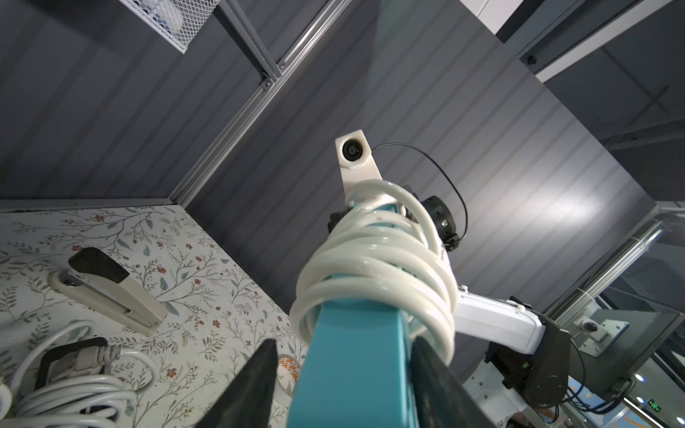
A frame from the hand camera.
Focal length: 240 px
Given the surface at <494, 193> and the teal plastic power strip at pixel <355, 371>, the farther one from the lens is the surface at <494, 193>.
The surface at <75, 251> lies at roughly 38.3cm from the camera.
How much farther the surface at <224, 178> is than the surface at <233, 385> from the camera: 65.3cm.
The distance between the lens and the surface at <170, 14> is 28.1cm.
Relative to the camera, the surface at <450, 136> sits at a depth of 67.4cm.
